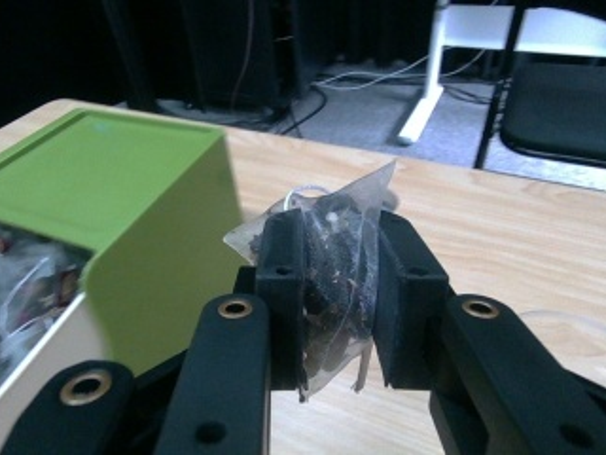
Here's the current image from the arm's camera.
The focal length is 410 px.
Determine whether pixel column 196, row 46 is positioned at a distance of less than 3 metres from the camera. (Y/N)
Y

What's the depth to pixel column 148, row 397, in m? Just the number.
0.063

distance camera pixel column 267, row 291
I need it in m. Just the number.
0.076

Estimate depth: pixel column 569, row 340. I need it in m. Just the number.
0.282

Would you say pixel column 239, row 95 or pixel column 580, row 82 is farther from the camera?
pixel column 239, row 95

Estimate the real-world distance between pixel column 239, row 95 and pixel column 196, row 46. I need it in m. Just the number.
0.254

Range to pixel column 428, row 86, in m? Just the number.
1.735

